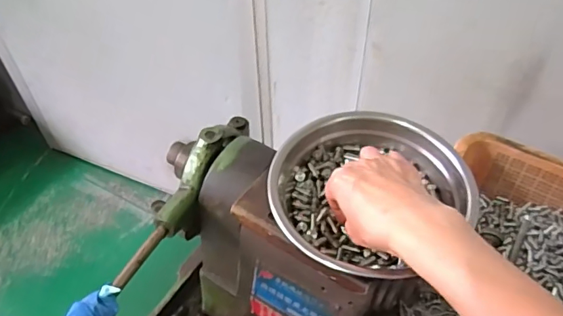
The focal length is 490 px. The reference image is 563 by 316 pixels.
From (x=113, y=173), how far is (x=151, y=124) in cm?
26.5

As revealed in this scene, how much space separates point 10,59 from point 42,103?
176mm

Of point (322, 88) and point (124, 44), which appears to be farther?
point (124, 44)

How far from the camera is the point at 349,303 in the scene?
48.0 centimetres

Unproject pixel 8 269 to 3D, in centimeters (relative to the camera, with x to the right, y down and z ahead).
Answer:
(-86.4, 35.4, 154.9)

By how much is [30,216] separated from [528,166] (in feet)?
5.159

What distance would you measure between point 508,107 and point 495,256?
594 millimetres

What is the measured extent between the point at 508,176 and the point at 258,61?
0.556m

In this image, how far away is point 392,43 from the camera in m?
0.832

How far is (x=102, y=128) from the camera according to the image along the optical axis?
5.729 ft

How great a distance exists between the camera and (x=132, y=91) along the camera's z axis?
1.666 m

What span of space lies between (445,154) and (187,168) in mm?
273

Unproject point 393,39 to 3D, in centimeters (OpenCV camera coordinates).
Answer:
(18.8, -20.0, 82.5)

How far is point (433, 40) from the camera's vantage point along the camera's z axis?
81.1 cm

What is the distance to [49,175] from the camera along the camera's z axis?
5.940 feet

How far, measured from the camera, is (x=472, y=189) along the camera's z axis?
41.3 cm

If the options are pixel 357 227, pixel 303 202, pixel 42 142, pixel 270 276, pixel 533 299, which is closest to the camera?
pixel 533 299

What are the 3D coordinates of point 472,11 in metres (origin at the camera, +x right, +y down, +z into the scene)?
(0.301, -0.231, 0.771)

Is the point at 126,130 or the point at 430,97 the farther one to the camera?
the point at 126,130

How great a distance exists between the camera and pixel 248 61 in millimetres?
1078

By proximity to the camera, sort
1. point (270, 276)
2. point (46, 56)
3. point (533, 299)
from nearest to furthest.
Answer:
point (533, 299)
point (270, 276)
point (46, 56)

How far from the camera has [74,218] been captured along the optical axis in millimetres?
1670

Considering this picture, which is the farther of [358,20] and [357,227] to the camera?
[358,20]
